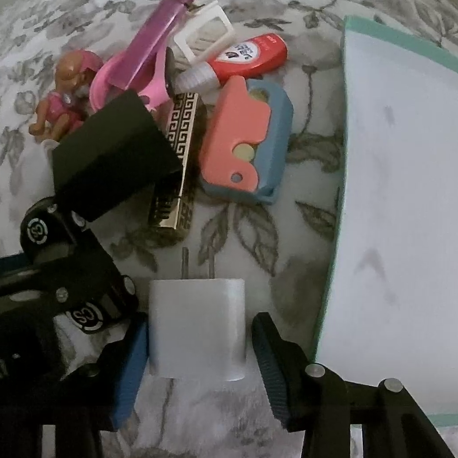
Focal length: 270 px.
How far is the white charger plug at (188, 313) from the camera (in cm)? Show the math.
Actual span ≈ 3.8 cm
Edge pixels: (148, 313), (244, 313)
Span in pixels = 244 − 148 = 96 px
Distance = focal length × actual span ÷ span in pixels = 270 × 3.8 ÷ 96 = 10.7 cm
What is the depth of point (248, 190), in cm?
11.7
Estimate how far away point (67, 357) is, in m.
0.14
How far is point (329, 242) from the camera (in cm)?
12.5
